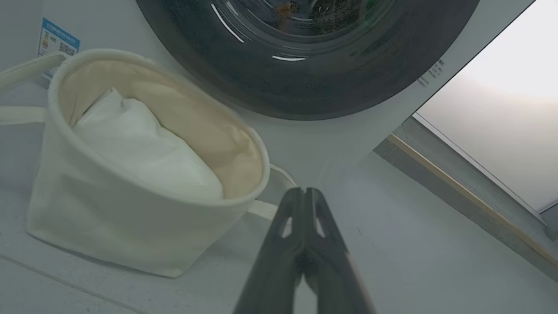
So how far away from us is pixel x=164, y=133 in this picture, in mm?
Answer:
Around 587 mm
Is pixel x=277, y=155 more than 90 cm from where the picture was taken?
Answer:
Nope
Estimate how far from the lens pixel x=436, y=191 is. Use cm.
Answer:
Around 137.5 cm
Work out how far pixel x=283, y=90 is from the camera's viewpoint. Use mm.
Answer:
Around 511 mm
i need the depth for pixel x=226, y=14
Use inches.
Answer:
Around 19.7 in
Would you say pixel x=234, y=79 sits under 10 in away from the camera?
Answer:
Nope
